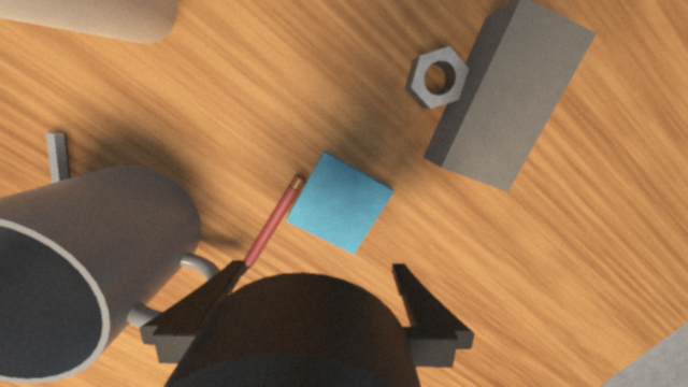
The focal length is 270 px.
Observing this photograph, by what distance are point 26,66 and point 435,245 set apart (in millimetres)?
308

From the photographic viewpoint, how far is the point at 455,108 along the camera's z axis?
17.7 centimetres

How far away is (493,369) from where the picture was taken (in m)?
0.27

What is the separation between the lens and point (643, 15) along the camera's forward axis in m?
0.18

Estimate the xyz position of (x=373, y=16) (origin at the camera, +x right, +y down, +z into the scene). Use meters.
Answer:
(0.019, -0.112, 0.174)

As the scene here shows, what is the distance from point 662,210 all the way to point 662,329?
0.13 metres

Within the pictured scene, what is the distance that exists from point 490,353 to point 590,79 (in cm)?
24.7

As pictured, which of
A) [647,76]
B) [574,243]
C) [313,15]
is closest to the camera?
[313,15]

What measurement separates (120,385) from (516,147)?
386 mm

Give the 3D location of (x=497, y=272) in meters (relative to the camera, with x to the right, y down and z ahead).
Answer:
(0.132, 0.068, 0.237)

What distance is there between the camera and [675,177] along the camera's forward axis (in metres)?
0.22

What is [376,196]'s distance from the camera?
20.1 cm

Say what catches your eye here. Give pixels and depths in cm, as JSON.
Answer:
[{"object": "block", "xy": [507, 92], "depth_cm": 15.7}, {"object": "mug", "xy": [110, 246], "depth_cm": 13.1}, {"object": "tile", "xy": [339, 203], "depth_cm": 20.1}, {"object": "nut", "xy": [449, 70], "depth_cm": 17.6}, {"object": "pen", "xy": [274, 220], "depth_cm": 20.3}]

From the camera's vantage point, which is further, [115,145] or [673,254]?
[673,254]

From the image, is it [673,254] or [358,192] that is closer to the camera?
[358,192]

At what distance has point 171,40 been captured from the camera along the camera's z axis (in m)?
0.17

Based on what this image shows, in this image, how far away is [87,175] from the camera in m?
0.17

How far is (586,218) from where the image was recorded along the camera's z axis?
22.5 centimetres
